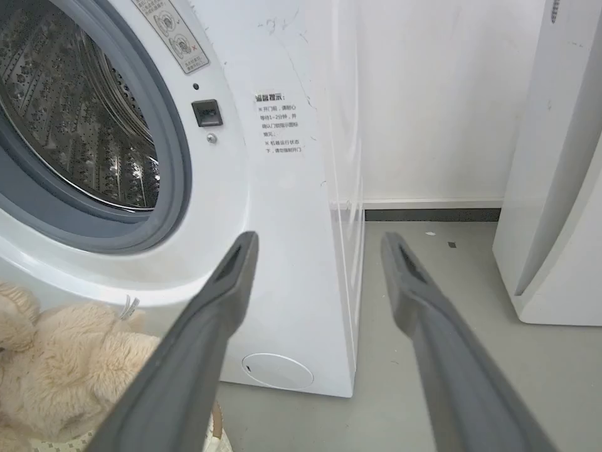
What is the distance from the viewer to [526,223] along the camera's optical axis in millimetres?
509

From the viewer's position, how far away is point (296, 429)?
49.3cm

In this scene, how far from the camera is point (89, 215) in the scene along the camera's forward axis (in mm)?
461

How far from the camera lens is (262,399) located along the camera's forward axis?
21.19 inches

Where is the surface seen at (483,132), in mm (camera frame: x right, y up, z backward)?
(412, 211, -673)

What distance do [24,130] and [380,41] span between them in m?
0.636

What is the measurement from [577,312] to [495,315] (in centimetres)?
13.2

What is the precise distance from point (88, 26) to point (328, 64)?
19.1cm

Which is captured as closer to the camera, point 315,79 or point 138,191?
point 315,79

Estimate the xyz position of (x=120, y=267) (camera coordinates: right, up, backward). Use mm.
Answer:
(-250, -57, -435)

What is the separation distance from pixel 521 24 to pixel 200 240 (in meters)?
0.677

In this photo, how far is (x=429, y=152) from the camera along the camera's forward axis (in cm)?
73.6

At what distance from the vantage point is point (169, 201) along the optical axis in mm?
333

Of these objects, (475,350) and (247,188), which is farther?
(247,188)

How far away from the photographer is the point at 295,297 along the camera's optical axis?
0.362 meters

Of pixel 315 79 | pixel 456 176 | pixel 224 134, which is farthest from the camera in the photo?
pixel 456 176

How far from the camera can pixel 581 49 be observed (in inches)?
13.13

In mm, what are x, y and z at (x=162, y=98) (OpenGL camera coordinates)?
(-119, 110, -267)

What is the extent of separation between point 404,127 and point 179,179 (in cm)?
57.3

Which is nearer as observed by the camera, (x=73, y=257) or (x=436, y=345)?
(x=436, y=345)

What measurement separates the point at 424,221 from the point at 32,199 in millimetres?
847

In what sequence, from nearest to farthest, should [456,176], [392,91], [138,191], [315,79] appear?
[315,79] < [138,191] < [392,91] < [456,176]

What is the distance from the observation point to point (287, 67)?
0.697ft
